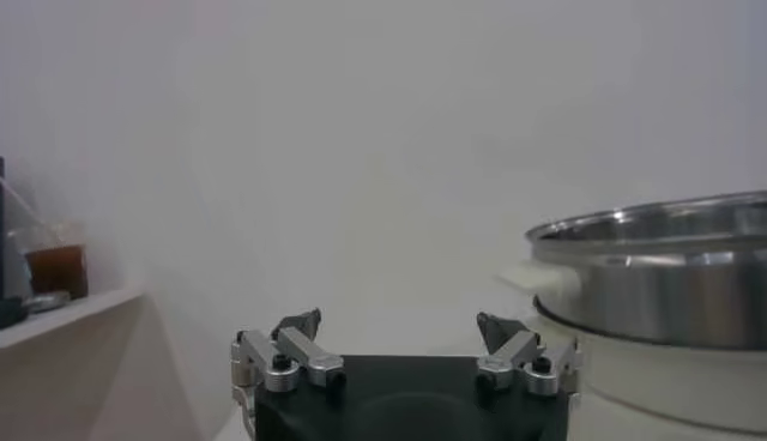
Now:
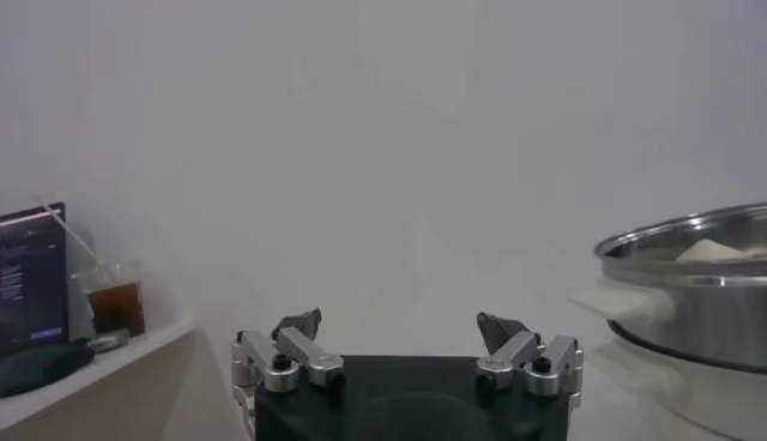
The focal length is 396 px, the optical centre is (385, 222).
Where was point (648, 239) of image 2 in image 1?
[578, 228]
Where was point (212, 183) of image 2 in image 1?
[167, 149]
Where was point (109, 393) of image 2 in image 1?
[46, 357]
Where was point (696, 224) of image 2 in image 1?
[620, 218]
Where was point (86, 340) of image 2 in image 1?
[21, 299]
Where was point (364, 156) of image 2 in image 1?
[323, 133]
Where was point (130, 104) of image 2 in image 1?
[81, 60]
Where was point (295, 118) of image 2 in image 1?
[256, 89]
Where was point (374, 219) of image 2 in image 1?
[329, 196]
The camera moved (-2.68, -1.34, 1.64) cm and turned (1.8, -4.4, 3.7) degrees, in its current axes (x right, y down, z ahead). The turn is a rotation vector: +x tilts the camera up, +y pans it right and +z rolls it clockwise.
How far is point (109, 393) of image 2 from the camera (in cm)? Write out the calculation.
Match in image 1: (46, 357)
Lens distortion: small
Without the rotation = (46, 357) rotated by (-1.8, 4.4, -3.7) degrees = (101, 382)
Parallax in y = 382 - 393 = -11 px
Pixels from centre = 382 - 222 = 160 px
Depth = (focal length * move down - pixels from centre * move ahead) / parallax = (396 * (-1.34) - 160 * 1.64) / (-11) = (-530.64 - 262.4) / (-11) = -793.04 / (-11) = 72.1 cm
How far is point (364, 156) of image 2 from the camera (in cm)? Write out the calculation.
Match in image 1: (323, 133)
Lens distortion: small
Without the rotation = (323, 133) rotated by (-1.8, 4.4, -3.7) degrees = (349, 150)
Parallax in x = 349 - 364 = -15 px
Pixels from centre = 349 - 385 = -36 px
Depth = (focal length * move right - pixels from centre * move ahead) / parallax = (396 * (-2.68) - (-36) * 1.64) / (-15) = (-1061.28 - (-59.04)) / (-15) = -1002.24 / (-15) = 66.8 cm
